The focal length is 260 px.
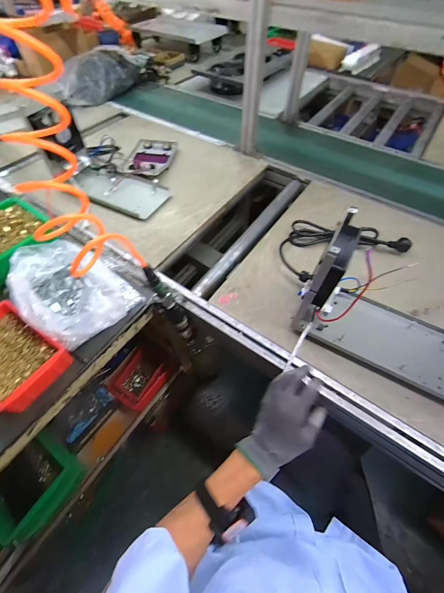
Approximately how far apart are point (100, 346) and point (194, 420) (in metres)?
0.825

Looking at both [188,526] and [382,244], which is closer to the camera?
[188,526]

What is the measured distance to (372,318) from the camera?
2.067ft

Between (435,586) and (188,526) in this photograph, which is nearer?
(188,526)

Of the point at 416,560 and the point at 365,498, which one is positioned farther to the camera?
the point at 416,560

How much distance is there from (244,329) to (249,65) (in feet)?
2.570

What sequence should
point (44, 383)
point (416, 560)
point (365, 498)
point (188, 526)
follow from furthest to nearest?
point (416, 560), point (365, 498), point (44, 383), point (188, 526)

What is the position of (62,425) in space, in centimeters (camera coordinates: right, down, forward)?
(-47.5, 38.3, 78.2)

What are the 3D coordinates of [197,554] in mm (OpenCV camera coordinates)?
(-33, 345, 353)

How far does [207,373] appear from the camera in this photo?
123.3 centimetres

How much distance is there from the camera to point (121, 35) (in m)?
1.794

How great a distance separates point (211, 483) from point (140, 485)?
0.950 meters

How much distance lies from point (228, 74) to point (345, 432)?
5.461ft

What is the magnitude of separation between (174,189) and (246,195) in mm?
457

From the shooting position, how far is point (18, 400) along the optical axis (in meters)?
0.457

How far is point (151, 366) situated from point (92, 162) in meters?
0.720

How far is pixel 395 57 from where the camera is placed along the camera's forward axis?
5.588 ft

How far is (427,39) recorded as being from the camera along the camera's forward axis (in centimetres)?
56.5

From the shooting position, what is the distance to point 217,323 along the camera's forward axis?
1.948ft

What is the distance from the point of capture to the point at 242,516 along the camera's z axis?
40.1 centimetres

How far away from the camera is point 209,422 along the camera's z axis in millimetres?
1216

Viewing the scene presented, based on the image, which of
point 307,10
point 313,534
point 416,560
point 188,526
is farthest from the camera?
point 416,560

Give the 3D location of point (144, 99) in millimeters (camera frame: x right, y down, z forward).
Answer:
(-399, -1015, 1355)
